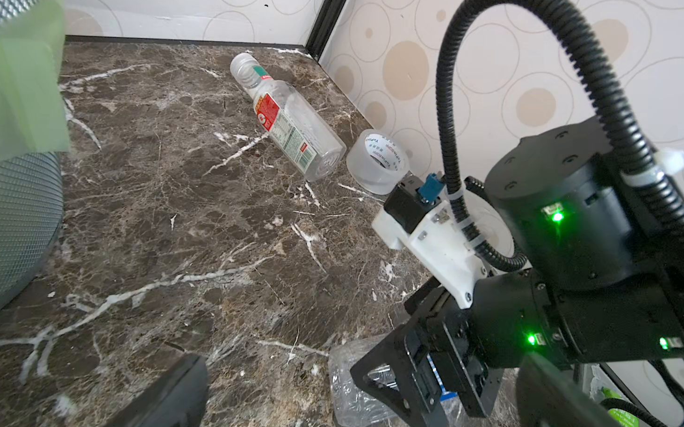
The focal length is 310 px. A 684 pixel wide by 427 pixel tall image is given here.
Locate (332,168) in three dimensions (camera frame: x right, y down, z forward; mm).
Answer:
(-13, -63, 460)

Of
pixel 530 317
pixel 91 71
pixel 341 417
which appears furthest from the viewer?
pixel 91 71

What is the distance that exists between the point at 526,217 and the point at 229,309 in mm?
265

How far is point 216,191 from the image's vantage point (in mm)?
370

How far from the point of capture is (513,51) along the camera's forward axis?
0.484 m

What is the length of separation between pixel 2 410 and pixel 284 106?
1.145 ft

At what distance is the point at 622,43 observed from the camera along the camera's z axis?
398 mm

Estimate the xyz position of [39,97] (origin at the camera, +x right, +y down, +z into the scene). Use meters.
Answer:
(-0.131, -0.048, 0.142)

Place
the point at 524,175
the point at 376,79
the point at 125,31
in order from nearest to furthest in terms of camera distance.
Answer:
the point at 524,175, the point at 125,31, the point at 376,79

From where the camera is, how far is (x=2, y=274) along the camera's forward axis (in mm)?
211

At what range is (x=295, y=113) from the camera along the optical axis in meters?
0.419

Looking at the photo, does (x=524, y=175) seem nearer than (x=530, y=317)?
Yes

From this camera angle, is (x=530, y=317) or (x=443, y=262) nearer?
(x=530, y=317)

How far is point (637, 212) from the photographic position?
0.131 meters

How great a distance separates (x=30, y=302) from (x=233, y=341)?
0.147 meters

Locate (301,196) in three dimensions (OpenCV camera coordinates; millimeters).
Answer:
(-53, -22, 425)

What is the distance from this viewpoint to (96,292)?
0.881ft

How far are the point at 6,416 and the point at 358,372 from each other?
22.4 centimetres

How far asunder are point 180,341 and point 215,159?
0.662ft

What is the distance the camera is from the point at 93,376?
24.1 centimetres

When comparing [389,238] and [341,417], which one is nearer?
[389,238]

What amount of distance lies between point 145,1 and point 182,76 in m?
0.117

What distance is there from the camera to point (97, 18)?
16.89 inches
